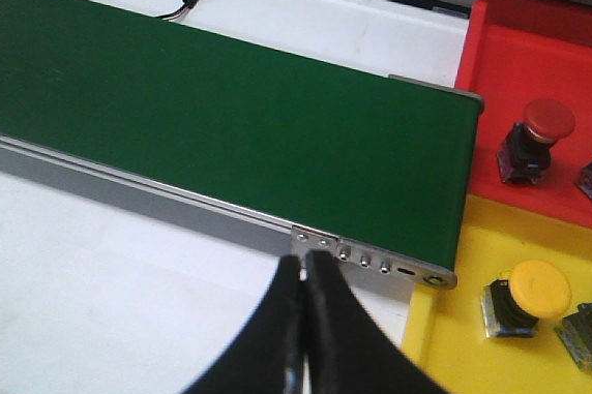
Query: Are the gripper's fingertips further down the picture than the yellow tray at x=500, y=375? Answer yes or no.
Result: No
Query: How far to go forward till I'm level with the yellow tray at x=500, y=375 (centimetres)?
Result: Around 18 cm
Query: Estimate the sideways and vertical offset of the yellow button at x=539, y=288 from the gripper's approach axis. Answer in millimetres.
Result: Right 141 mm, then down 117 mm
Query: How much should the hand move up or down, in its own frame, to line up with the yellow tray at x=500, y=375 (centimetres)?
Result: Down 20 cm
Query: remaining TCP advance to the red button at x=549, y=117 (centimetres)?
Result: Around 27 cm
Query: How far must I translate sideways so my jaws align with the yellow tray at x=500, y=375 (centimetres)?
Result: Right 13 cm
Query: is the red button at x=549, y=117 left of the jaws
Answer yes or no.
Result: No
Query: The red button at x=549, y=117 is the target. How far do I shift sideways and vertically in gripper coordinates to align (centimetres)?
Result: Right 18 cm, then down 4 cm
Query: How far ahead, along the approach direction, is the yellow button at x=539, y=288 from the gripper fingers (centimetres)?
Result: Around 17 cm
